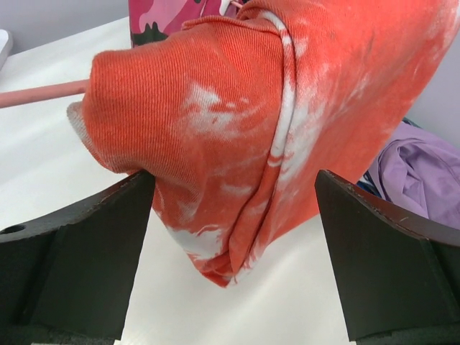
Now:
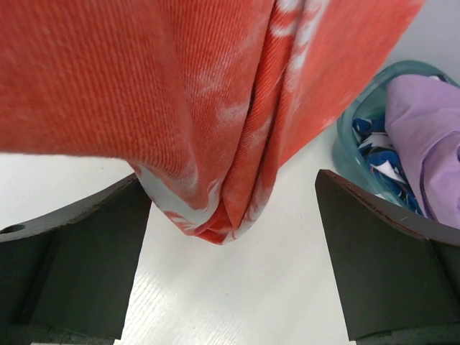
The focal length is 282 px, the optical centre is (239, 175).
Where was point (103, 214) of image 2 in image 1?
on the gripper
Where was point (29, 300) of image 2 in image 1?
on the gripper
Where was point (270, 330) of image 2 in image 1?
[265, 297]
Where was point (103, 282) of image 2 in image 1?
on the gripper
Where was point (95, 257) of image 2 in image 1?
on the gripper
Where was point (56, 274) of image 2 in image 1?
on the gripper
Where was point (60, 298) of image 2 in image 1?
on the gripper
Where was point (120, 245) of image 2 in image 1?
on the gripper
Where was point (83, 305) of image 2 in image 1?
on the gripper
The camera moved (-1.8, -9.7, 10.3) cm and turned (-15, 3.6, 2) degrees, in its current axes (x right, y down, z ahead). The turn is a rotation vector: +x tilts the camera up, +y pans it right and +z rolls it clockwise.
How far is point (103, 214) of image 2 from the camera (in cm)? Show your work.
In image 1: it moves with the camera, so can't triangulate
Depth ≈ 9.9 cm
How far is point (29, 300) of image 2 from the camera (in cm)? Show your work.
In image 1: it moves with the camera, so can't triangulate
Depth ≈ 6.8 cm
